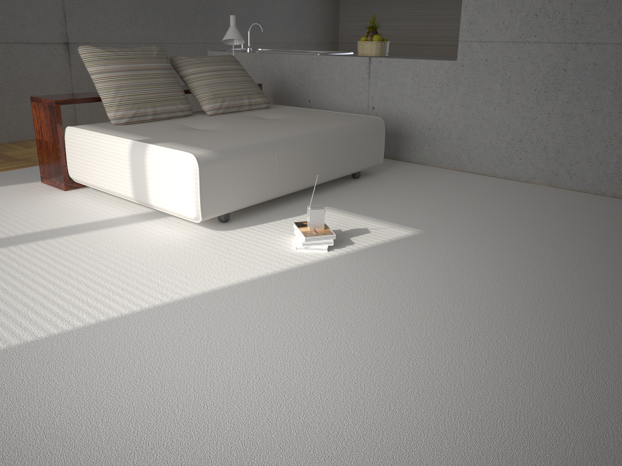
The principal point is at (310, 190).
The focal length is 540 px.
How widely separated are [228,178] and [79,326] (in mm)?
1378

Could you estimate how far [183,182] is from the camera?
3.30 m

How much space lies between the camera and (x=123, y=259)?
2987 millimetres

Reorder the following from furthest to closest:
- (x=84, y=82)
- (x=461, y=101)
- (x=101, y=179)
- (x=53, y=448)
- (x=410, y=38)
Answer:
(x=410, y=38), (x=84, y=82), (x=461, y=101), (x=101, y=179), (x=53, y=448)

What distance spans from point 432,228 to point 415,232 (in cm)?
14

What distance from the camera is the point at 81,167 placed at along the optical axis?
13.4 ft

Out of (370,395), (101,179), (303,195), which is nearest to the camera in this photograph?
(370,395)

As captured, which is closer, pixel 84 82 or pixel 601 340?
pixel 601 340

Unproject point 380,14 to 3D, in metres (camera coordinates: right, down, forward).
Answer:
(1.28, -3.22, 9.85)

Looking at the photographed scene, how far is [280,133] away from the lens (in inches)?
155

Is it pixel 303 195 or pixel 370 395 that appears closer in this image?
pixel 370 395

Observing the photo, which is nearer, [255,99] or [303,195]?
[303,195]

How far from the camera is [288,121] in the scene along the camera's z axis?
4502 millimetres

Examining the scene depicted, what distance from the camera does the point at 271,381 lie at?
1944 millimetres

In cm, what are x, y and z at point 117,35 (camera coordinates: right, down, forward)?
(-249, -199, 692)

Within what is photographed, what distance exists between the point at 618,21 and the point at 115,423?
4261 millimetres

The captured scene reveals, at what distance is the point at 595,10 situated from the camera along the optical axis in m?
4.12

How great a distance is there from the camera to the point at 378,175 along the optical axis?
490 centimetres

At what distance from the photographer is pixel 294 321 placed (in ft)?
7.75

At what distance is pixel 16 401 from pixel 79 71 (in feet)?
18.3

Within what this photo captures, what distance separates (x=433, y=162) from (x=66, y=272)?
140 inches

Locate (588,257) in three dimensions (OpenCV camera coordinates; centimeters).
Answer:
(161, 39, 310)

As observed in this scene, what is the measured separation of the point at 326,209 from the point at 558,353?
204 centimetres
